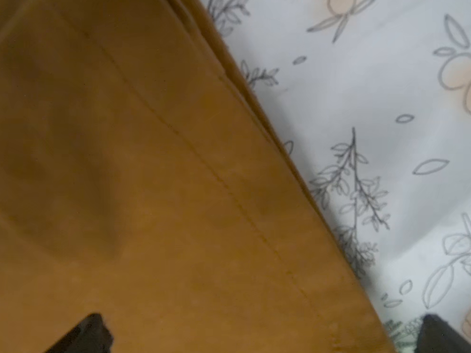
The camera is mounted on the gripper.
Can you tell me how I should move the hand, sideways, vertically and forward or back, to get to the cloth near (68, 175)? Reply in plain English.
For the tool tip to get to the cloth near (68, 175), move it 6.2 cm left, 3.6 cm up and 2.4 cm forward.
